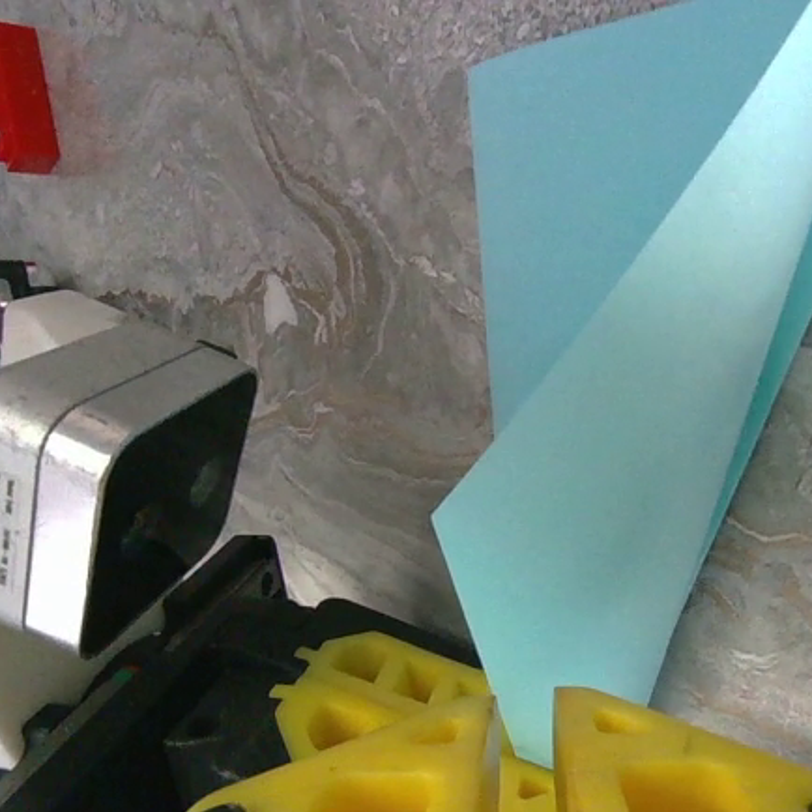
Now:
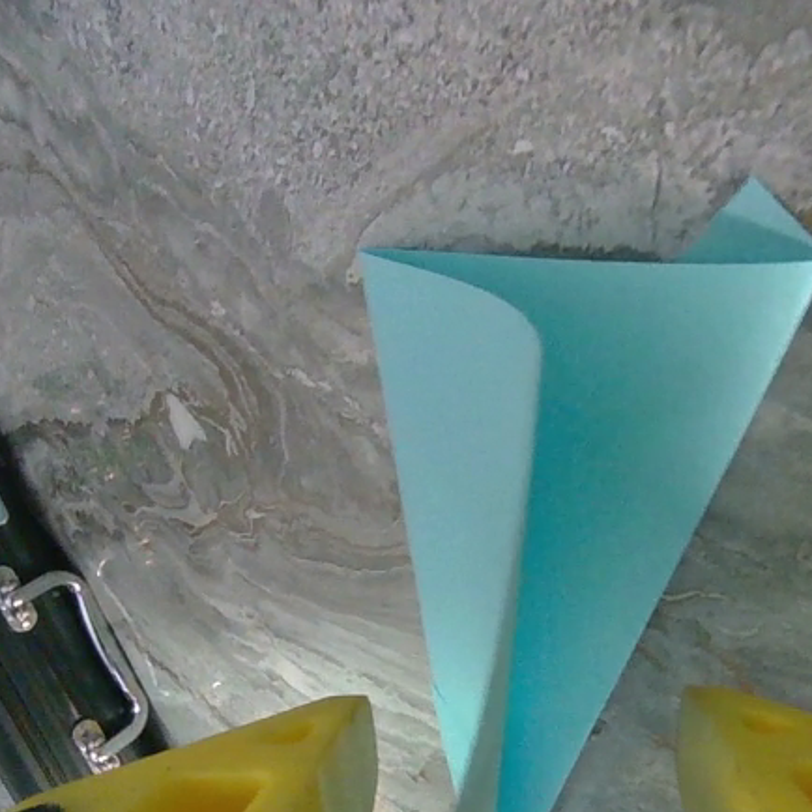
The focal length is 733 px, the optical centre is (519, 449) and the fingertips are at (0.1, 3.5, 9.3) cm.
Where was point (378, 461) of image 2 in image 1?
[479, 361]
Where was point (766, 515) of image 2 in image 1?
out of view
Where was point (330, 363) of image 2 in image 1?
[461, 254]
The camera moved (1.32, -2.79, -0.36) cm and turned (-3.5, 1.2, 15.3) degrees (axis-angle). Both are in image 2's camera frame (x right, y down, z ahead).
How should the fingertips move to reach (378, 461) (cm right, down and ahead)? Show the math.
In image 1: (479, 361)
Lens distortion: small
Without the rotation = (479, 361) rotated by (3.5, -1.2, -15.3) degrees = (435, 331)
Shift in y = 331 − 461 = -130 px
Pixels from centre = 331 − 449 = -118 px
Depth = (focal length × move down − pixels from centre × move ahead) ÷ shift = (733 × (-2.79) − (-118) × (-0.36)) ÷ (-130) = (-2045.07 − 42.48) ÷ (-130) = -2087.55 ÷ (-130) = 16.1 cm
Right of the camera = (x − centre x) × depth ÷ focal length = (378 − 519) × 16.1 ÷ 733 = -3.1 cm
Down from the camera = (y − centre y) × depth ÷ focal length = (461 − 449) × 16.1 ÷ 733 = 0.3 cm
From the fingertips = (right, down, depth) − fingertips = (-3.1, 0.3, 16.1) − (0.1, 3.5, 9.3) = (-3.2, -3.2, 6.8) cm
Is that point where the fingertips would close? no
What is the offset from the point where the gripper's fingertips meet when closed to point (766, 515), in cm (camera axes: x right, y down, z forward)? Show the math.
In image 1: out of view, so can't triangulate
Depth ≈ 10.2 cm
Right of the camera = (x − centre x) × depth ÷ focal length = (766 − 519) × 10.2 ÷ 733 = 3.4 cm
Down from the camera = (y − centre y) × depth ÷ focal length = (515 − 449) × 10.2 ÷ 733 = 0.9 cm
From the fingertips = (right, down, depth) − fingertips = (3.4, 0.9, 10.2) − (0.1, 3.5, 9.3) = (3.3, -2.6, 0.9) cm
Is that point where the fingertips would close? no
